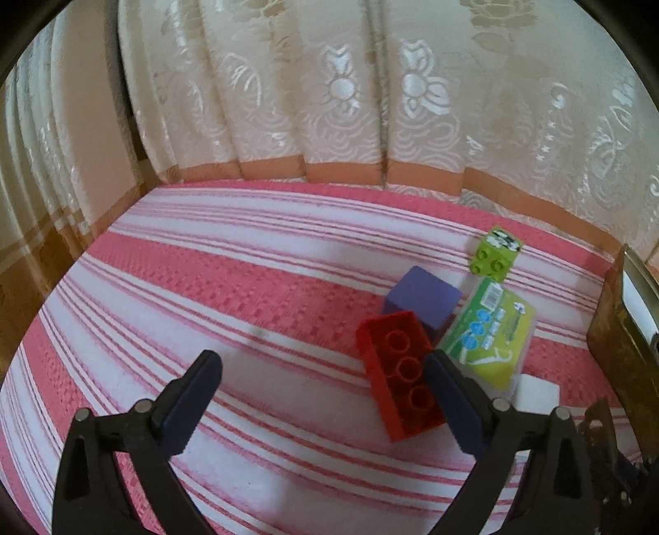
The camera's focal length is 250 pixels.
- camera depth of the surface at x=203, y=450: 10 centimeters
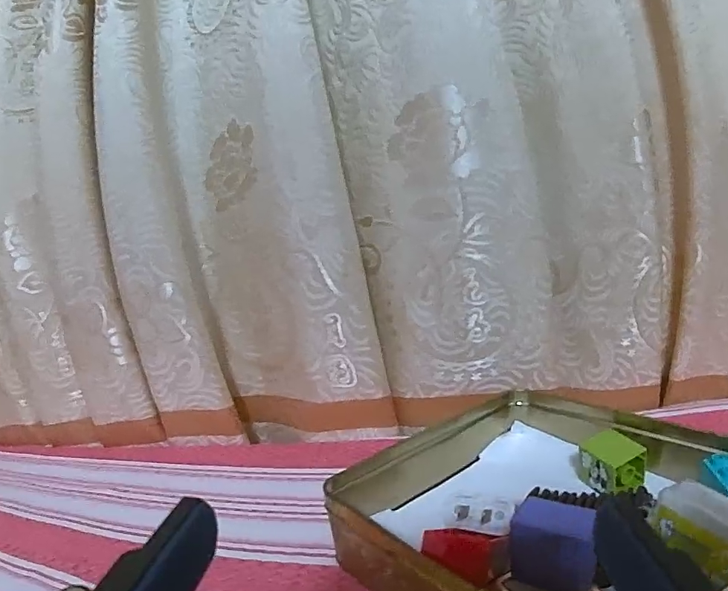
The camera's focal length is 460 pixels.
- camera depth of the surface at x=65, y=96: 36 centimeters
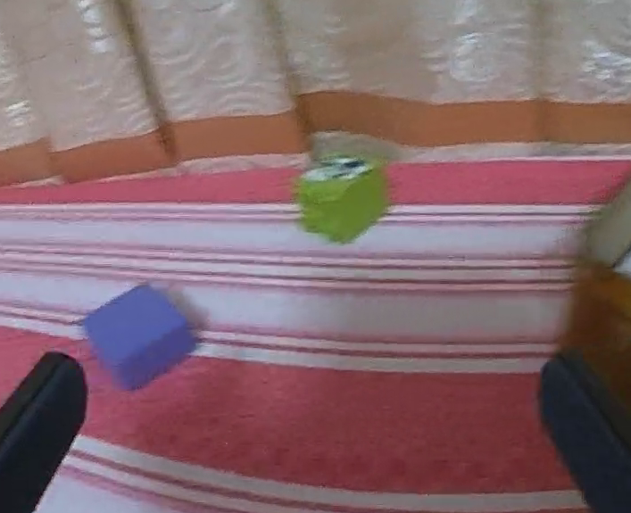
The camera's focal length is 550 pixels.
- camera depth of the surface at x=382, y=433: 19 centimeters
